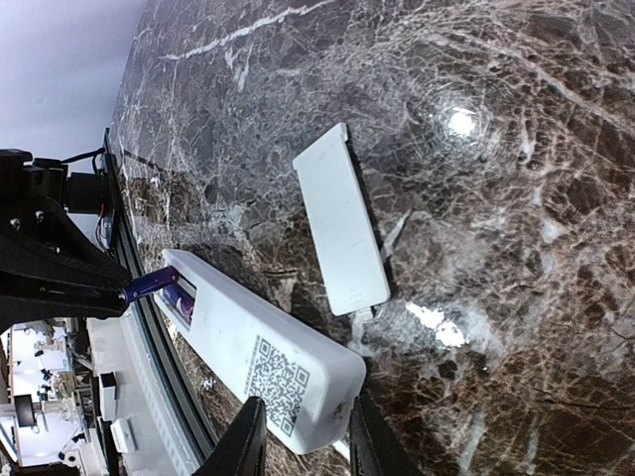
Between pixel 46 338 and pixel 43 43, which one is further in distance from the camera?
pixel 46 338

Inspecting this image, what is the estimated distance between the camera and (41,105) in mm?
469

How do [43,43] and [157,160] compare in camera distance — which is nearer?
[157,160]

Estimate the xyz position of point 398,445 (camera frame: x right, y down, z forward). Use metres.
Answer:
(0.020, 0.047, 0.066)

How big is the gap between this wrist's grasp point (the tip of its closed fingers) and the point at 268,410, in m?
0.020

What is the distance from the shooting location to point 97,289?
0.436 feet

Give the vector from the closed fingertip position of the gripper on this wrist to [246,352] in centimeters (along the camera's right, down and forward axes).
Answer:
(-2.3, -1.0, 2.5)

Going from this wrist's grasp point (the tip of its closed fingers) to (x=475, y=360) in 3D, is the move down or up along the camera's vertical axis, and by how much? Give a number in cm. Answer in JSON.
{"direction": "up", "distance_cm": 2.0}

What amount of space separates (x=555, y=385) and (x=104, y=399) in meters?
0.592

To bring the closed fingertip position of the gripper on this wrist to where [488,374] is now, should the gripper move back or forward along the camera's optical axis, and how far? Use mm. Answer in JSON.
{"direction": "back", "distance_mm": 19}

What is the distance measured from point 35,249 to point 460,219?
6.25 inches

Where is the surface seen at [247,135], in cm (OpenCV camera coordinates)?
(-3.0, -5.1, 16.1)

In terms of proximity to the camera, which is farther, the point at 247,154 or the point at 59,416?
the point at 59,416

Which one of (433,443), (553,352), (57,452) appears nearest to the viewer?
(553,352)

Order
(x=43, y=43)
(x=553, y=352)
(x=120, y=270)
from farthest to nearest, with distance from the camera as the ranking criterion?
(x=43, y=43)
(x=120, y=270)
(x=553, y=352)

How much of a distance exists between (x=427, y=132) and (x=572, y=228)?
48mm

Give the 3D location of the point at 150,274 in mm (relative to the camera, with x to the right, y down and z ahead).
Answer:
(-81, 18, 162)

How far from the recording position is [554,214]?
0.211ft

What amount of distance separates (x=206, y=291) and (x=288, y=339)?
0.057 m

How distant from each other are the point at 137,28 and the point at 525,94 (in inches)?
24.48

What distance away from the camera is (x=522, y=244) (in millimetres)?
70

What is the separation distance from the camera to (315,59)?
0.412ft

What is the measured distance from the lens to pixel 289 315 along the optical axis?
0.128 meters

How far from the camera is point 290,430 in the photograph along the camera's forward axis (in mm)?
97

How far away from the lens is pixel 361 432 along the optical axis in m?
0.078

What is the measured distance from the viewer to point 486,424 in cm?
7.3

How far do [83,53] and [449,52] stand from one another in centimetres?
64.6
